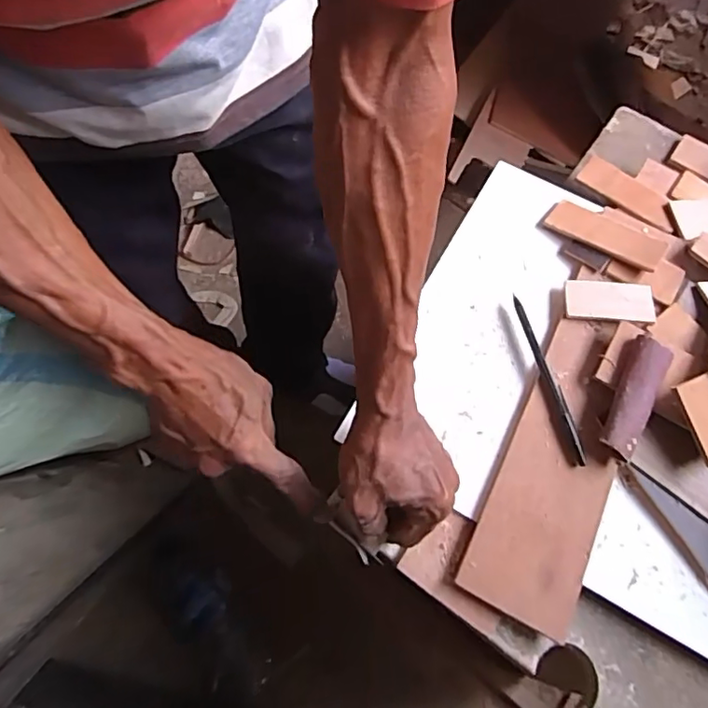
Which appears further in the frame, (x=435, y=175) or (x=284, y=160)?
(x=284, y=160)

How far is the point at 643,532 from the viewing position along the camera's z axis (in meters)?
0.445

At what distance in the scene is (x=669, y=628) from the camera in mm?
423

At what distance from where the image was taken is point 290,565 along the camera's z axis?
0.974 meters

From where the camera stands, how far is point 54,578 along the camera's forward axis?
648mm

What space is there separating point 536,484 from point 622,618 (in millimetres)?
108

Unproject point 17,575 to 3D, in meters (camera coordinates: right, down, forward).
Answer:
(-0.340, 0.218, 0.647)

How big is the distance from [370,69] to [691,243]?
1.348ft

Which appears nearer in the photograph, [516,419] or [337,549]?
[516,419]

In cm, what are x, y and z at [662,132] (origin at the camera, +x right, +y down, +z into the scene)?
(37.5, -26.8, 63.0)

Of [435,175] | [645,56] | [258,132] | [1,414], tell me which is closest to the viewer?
[435,175]

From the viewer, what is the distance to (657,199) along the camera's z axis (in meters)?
0.556

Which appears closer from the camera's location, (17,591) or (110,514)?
(17,591)

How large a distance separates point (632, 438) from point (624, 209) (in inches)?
9.79

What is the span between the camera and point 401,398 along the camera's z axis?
380mm

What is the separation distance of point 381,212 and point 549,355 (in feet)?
0.803

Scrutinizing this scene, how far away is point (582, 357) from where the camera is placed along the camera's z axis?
484 mm

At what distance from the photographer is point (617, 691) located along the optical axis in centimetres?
42.0

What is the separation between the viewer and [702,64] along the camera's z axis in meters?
1.477

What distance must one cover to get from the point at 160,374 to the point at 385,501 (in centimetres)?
16.7

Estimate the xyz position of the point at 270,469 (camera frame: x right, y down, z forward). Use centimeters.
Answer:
(-5.5, 7.6, 41.4)

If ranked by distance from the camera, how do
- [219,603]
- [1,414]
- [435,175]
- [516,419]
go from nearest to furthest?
1. [435,175]
2. [516,419]
3. [1,414]
4. [219,603]

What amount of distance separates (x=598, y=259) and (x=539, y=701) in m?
0.709
